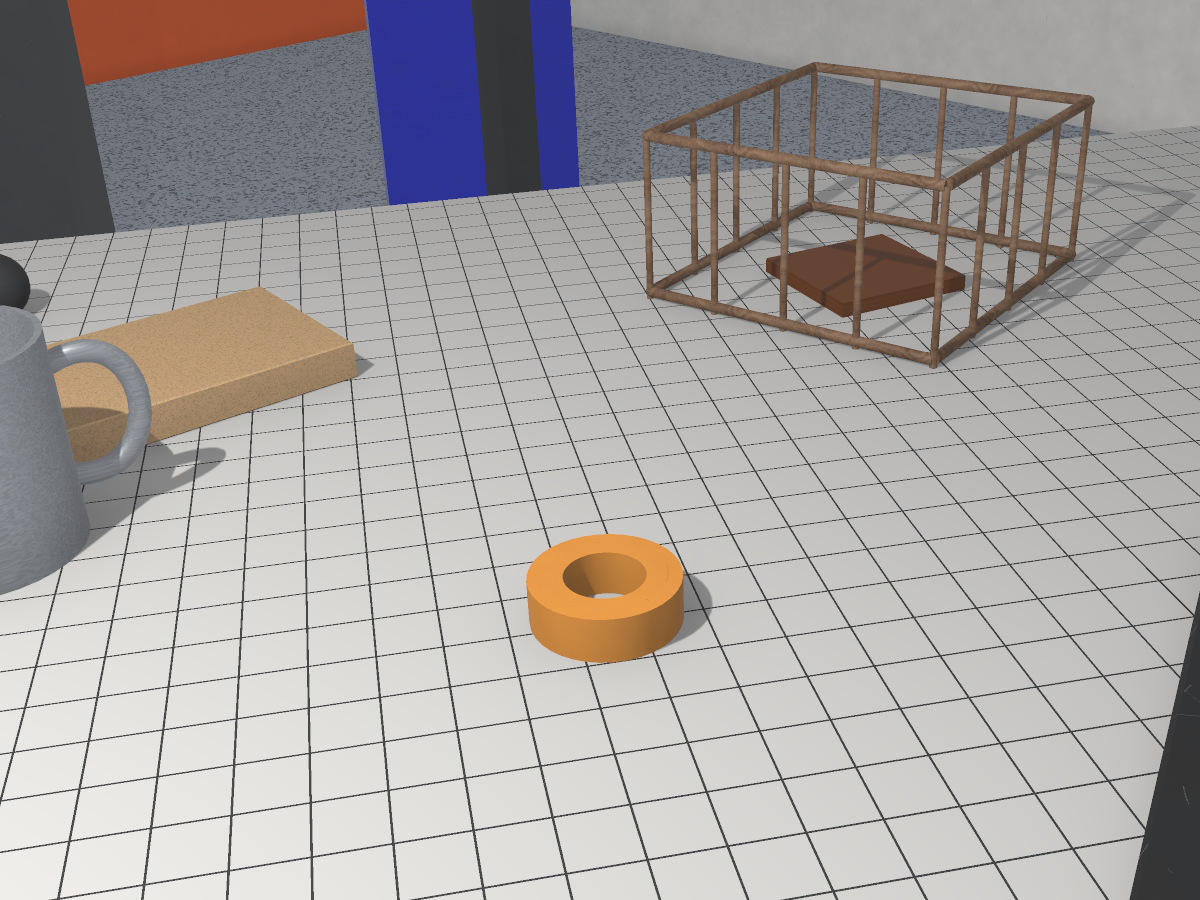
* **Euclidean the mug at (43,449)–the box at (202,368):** 0.153m
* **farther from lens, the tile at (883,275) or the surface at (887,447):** the tile at (883,275)
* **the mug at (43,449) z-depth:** 0.580m
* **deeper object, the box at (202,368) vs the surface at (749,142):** the surface at (749,142)
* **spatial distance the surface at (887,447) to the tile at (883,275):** 0.198m
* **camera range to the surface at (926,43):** 3.567m
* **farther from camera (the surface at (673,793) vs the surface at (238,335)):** the surface at (238,335)
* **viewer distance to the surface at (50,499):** 0.587m
